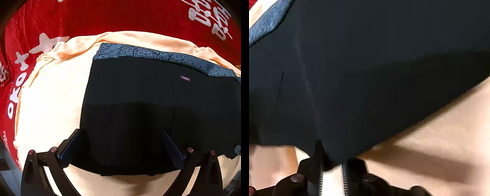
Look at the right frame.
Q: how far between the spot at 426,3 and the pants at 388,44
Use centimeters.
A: 4.9 centimetres
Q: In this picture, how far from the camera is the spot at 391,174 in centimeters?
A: 12.5 centimetres
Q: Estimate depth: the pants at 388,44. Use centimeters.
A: 12.3 centimetres
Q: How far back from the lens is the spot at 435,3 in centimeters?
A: 10.7 centimetres
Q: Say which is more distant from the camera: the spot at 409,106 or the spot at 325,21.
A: the spot at 325,21
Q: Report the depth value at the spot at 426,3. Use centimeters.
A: 11.0 centimetres
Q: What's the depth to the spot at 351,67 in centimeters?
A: 13.4 centimetres
